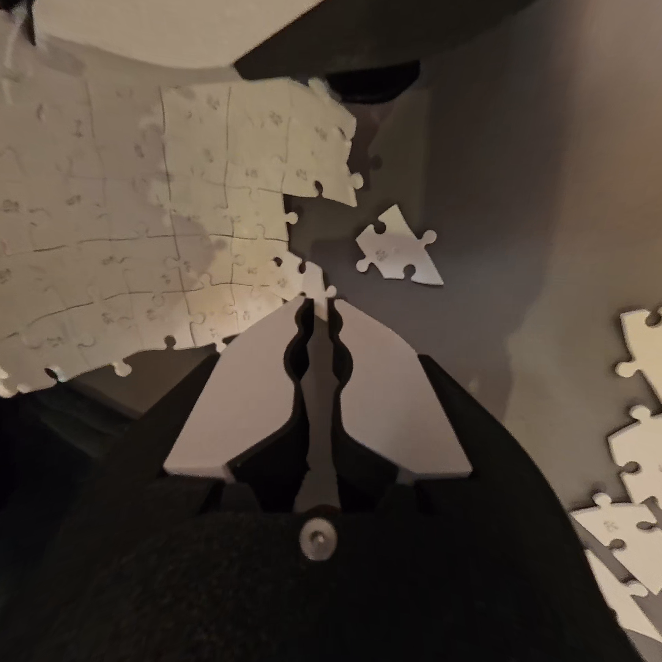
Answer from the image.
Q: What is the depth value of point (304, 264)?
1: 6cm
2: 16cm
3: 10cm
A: 2
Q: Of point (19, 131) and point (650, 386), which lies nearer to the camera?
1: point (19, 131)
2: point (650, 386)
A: 1
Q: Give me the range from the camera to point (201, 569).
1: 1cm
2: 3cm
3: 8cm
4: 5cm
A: 4
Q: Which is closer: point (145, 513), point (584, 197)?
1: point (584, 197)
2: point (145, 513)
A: 2
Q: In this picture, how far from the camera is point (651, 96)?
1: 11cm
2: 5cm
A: 1
